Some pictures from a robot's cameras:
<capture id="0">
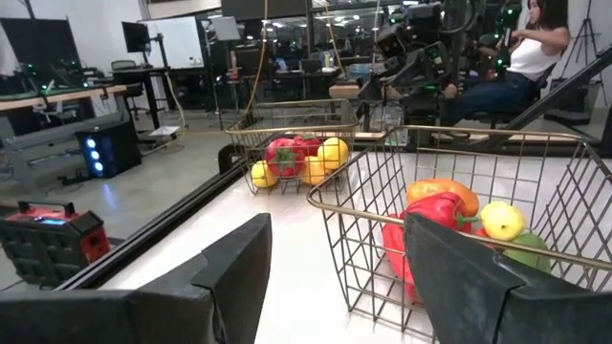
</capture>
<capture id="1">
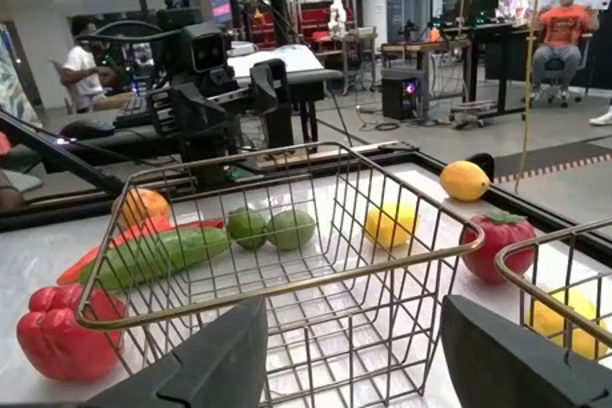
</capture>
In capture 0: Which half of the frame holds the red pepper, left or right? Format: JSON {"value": "right"}
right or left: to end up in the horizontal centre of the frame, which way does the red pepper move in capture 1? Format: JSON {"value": "right"}
